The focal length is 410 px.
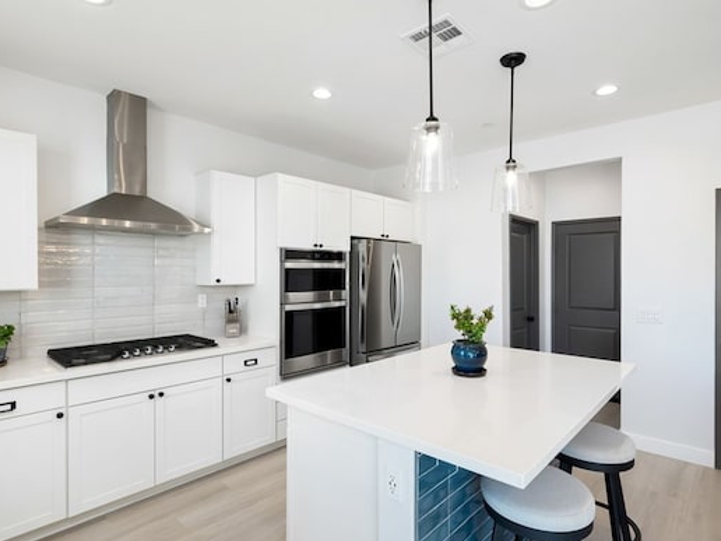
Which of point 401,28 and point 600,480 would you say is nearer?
point 401,28

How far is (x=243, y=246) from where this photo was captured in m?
3.47

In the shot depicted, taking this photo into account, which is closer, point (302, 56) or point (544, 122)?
point (302, 56)

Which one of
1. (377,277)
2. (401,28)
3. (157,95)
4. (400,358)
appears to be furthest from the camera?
(377,277)

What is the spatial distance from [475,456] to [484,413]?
39cm

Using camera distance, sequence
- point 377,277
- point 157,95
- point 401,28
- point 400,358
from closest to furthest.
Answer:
point 401,28 < point 400,358 < point 157,95 < point 377,277

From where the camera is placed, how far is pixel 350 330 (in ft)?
12.8

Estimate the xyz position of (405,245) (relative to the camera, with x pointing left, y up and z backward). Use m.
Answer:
(-0.49, 0.26, -4.35)

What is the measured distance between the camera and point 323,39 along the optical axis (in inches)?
87.7

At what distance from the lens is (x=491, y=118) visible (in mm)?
3326

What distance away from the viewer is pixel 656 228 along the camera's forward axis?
10.6 ft

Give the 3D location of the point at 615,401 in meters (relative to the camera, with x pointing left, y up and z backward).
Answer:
(-2.86, -1.47, -4.50)

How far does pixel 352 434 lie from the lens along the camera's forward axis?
1.61 meters

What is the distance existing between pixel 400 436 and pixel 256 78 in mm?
2375

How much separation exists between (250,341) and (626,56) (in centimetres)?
313

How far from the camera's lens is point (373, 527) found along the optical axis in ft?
5.04

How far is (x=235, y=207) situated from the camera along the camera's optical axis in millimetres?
3437

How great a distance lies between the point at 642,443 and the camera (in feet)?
10.8

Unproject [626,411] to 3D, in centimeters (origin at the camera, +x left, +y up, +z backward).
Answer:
(-223, -118, -336)

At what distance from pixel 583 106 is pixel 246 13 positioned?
2.46 m

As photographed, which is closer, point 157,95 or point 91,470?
point 91,470

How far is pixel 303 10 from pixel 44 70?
1.81m

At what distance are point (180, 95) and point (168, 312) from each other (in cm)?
161
